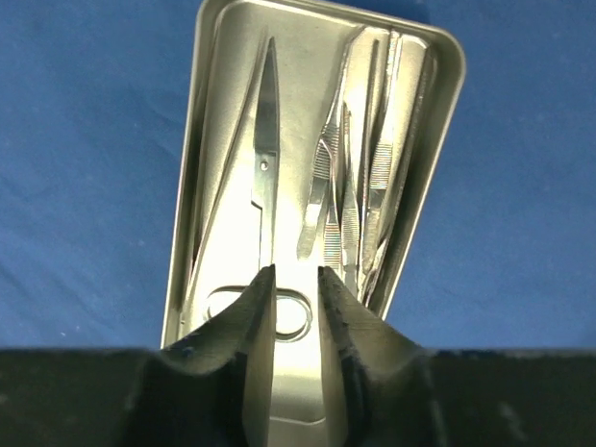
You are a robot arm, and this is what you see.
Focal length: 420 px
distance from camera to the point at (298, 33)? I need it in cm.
15.3 centimetres
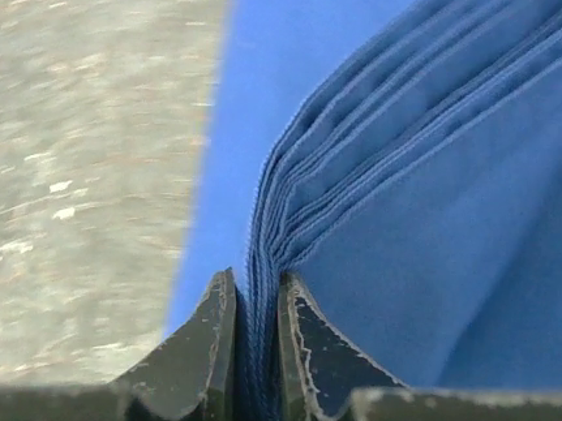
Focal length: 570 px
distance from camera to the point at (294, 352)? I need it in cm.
9.1 centimetres
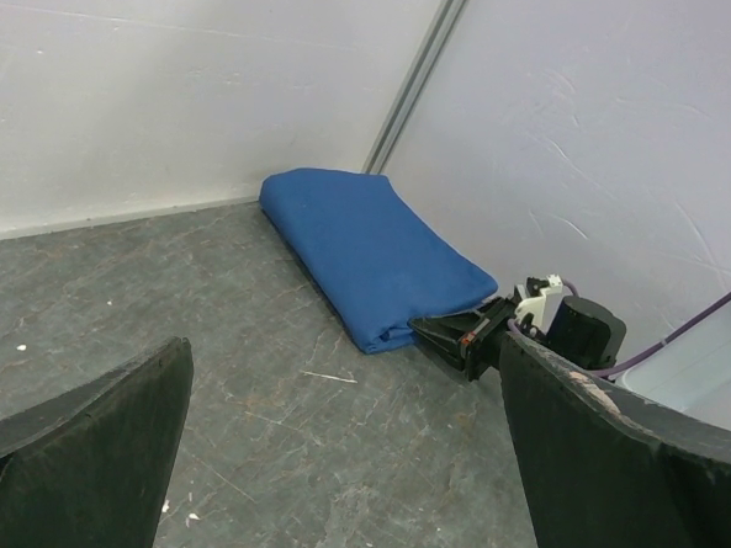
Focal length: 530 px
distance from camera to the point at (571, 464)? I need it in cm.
10.1 centimetres
